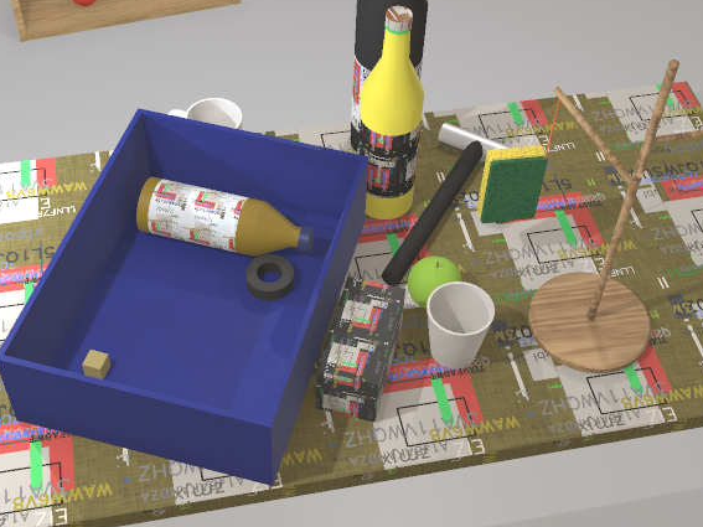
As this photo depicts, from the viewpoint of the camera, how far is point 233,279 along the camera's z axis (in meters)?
1.39

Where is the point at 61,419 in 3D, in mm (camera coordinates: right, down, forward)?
(-317, 171, 1220)

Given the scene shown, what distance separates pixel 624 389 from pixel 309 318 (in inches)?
15.22

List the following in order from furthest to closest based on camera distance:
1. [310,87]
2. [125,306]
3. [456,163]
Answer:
[310,87]
[456,163]
[125,306]

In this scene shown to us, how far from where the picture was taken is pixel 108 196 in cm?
135.6

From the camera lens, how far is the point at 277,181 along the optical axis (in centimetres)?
143.3

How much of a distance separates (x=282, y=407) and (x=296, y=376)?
57 millimetres

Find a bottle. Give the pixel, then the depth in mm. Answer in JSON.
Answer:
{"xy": [216, 218], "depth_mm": 1367}

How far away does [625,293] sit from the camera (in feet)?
4.53

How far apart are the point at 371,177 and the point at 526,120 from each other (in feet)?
1.00

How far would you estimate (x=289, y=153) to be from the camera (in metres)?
1.39

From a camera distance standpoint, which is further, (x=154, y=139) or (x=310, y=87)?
(x=310, y=87)

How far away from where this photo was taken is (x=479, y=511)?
1.96 metres

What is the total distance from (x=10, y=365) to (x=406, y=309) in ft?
1.55

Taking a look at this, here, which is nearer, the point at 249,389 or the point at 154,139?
the point at 249,389

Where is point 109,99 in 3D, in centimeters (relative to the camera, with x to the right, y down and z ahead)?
(-56.3, -38.1, 260.4)

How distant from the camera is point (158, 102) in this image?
2.60 m

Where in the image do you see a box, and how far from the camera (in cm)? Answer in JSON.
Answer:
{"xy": [360, 349], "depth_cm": 123.4}

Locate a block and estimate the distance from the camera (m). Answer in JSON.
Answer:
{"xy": [96, 365], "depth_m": 1.270}

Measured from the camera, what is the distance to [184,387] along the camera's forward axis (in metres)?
1.28
